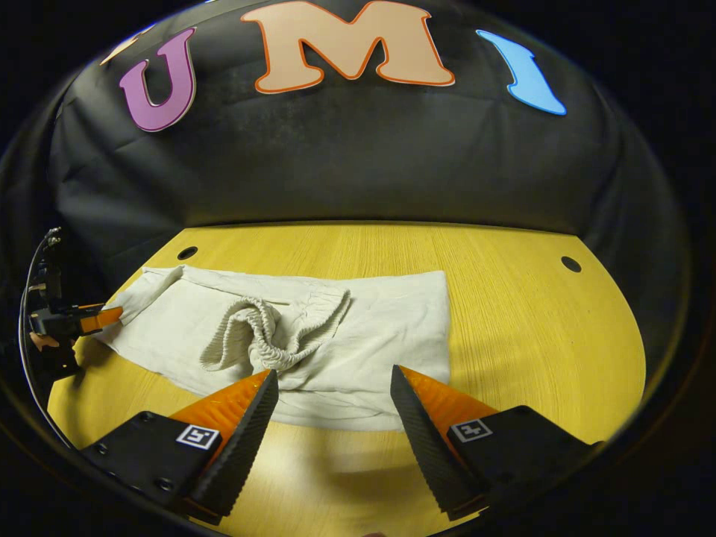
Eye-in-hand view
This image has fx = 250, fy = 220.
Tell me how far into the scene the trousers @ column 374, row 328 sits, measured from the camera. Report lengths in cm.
22.7 cm.
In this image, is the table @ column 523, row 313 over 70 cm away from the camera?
No.
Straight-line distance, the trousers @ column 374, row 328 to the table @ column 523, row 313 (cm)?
24.1 cm.
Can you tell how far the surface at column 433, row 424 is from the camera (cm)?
7.9 cm.
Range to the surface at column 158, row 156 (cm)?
37.0 cm.
